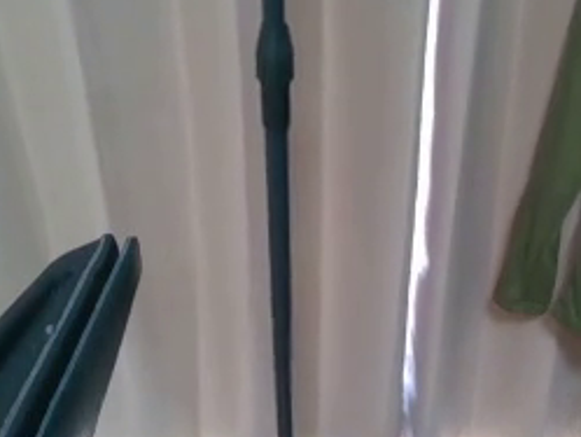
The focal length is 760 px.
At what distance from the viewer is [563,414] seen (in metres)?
1.166

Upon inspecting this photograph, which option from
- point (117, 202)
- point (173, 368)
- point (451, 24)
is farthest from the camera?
point (173, 368)

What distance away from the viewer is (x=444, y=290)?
102.1cm

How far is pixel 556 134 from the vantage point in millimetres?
877

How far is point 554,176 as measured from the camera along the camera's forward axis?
0.894 metres

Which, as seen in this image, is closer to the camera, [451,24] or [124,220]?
[451,24]

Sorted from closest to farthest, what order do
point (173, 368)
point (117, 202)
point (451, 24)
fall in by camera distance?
point (451, 24) < point (117, 202) < point (173, 368)

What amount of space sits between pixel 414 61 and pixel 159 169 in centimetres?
33.4

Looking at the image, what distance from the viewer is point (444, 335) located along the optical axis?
3.501ft

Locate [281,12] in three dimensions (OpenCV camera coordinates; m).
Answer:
(-0.007, -0.174, 0.677)

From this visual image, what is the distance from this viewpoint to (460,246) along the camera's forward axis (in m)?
0.994

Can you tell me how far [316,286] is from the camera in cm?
108.8

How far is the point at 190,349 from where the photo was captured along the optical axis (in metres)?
1.140

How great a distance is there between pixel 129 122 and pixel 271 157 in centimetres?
24.8

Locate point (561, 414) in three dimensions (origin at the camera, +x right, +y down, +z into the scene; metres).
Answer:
(0.426, 0.307, 1.163)

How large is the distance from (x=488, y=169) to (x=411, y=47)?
0.646ft

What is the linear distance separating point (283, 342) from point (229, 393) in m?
0.331

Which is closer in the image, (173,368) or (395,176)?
(395,176)

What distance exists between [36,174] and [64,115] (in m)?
0.121

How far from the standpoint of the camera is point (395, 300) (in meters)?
1.036

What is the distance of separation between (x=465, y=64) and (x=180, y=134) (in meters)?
0.345

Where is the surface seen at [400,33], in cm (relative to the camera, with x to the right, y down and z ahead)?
(11.9, -19.8, 84.5)

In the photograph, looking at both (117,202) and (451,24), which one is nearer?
(451,24)
